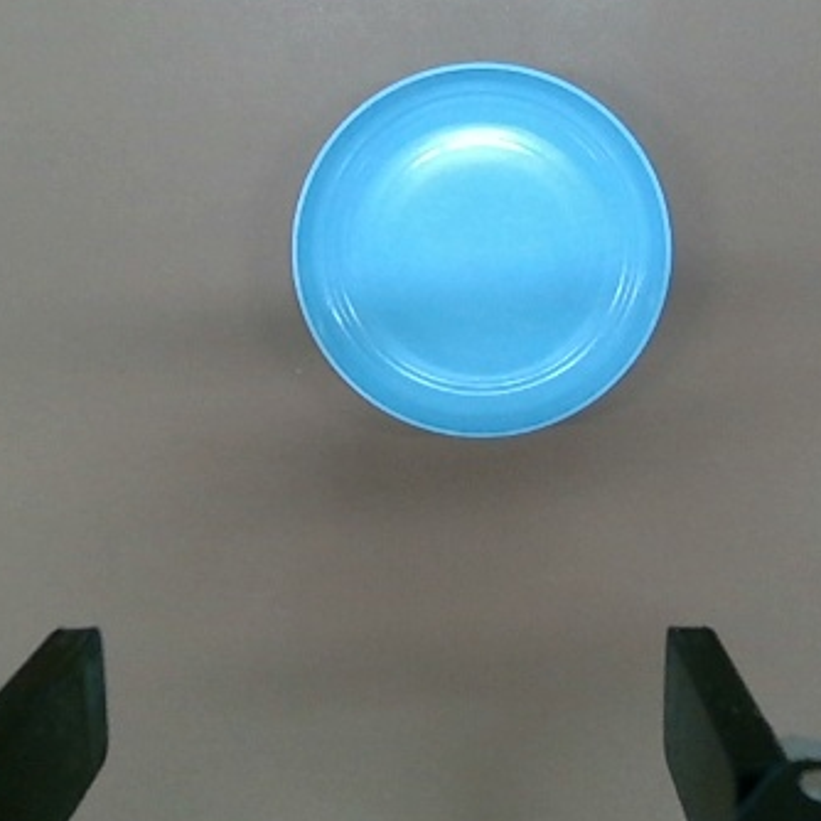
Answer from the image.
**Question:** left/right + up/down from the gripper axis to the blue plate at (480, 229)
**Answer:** Right by 2.7 cm, up by 6.3 cm.

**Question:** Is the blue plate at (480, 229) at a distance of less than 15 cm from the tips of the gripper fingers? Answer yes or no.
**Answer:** No.

